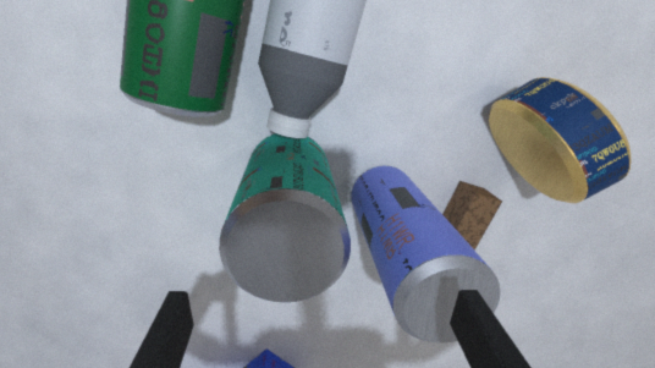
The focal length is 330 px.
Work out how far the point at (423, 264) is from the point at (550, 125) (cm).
~12 centimeters
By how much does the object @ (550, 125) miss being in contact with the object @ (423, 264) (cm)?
~7 centimeters
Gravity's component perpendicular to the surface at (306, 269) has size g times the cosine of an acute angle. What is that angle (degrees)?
~0°
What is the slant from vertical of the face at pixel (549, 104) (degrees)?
~29°
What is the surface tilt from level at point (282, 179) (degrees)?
~90°
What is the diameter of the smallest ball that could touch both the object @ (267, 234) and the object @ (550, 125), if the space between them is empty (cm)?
~12 centimeters
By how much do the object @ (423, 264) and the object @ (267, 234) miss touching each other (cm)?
~2 centimeters
